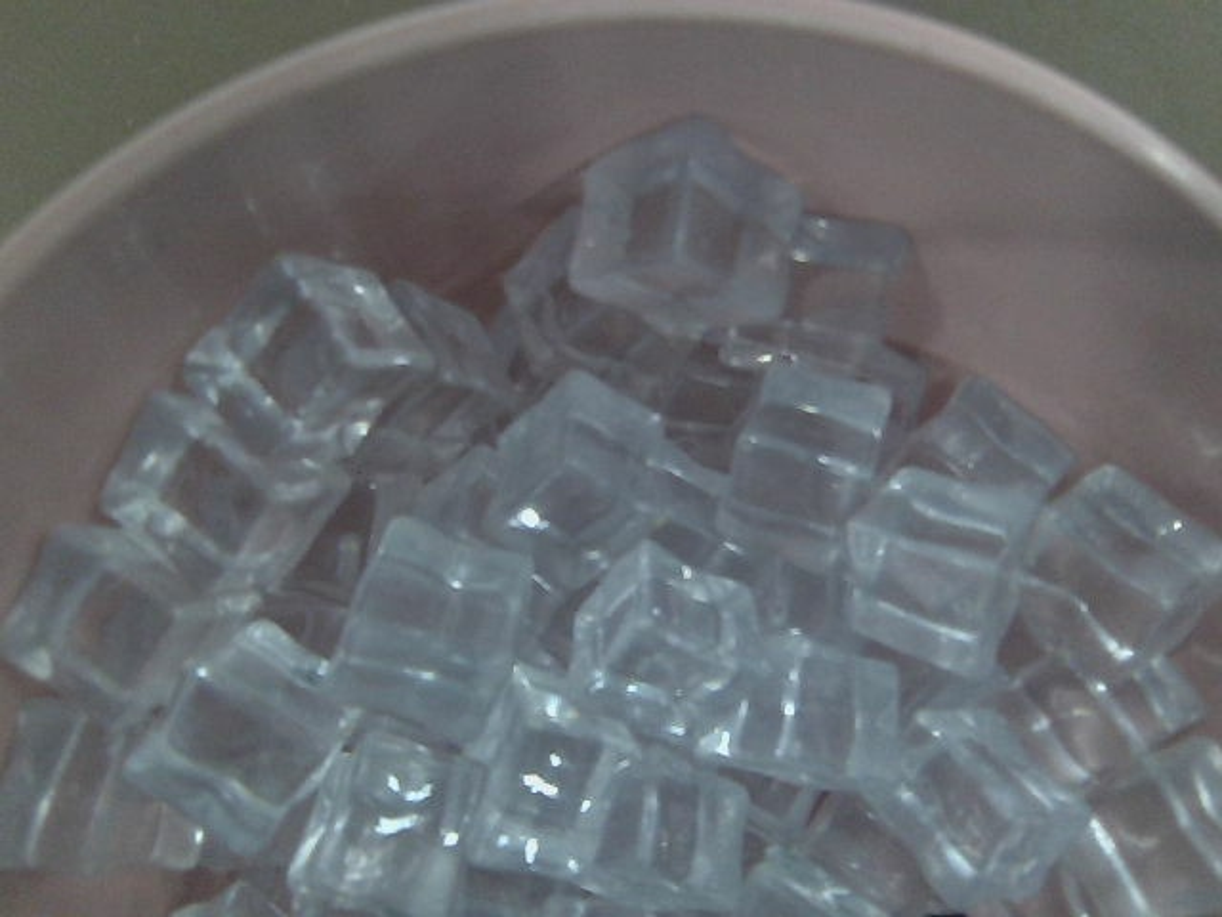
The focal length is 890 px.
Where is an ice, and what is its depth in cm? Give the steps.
Position in the image: (455, 631)
Opposite edges: (352, 602), (513, 657)
Span in pixels = sqrt((513 - 352)^2 + (657 - 602)^2) = 170 px
Physical span ≈ 2.6 cm
Distance = focal length * physical span / span in pixels = 890 * 2.6 / 170 = 13.6 cm
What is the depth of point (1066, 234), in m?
0.132
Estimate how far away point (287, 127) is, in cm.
12.9
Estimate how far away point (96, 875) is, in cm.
13.9
